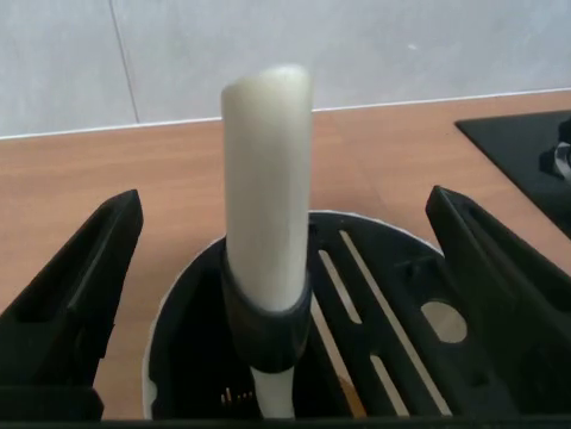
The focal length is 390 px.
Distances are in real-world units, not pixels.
Let me check the distance from the spot at pixel (438, 104) to the spot at pixel (175, 61). Reply in plain English.
The estimated distance from the spot at pixel (175, 61) to the spot at pixel (438, 104) is 485 mm.
Which is the closer of the two, the spot at pixel (438, 104) or the spot at pixel (13, 267)? Reply in plain English.
Of the spot at pixel (13, 267) and the spot at pixel (438, 104), the one nearer the lens is the spot at pixel (13, 267).
How far back from the lens is the spot at pixel (169, 60)? Reply in plain English.
The estimated depth of the spot at pixel (169, 60) from the camera is 578 mm.
What depth does the camera see the spot at pixel (175, 61) at? Reply in plain English.
The distance between the lens and the spot at pixel (175, 61) is 581 mm.
Of the spot at pixel (204, 192) and the spot at pixel (445, 222), which one is farther from the camera? Reply in plain English.
Of the pair the spot at pixel (445, 222) and the spot at pixel (204, 192), the one farther out is the spot at pixel (204, 192).
